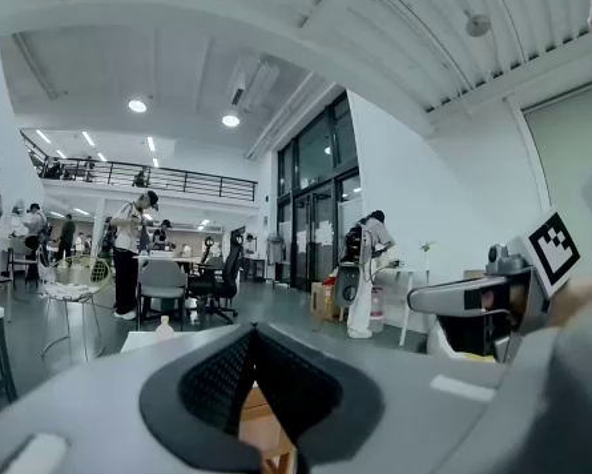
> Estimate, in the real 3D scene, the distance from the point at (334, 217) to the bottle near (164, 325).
Straight line: 13.0ft.
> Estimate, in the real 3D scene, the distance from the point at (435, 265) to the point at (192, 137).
Straight line: 24.2ft.
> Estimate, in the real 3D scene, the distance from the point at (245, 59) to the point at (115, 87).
Straight line: 12.5ft.
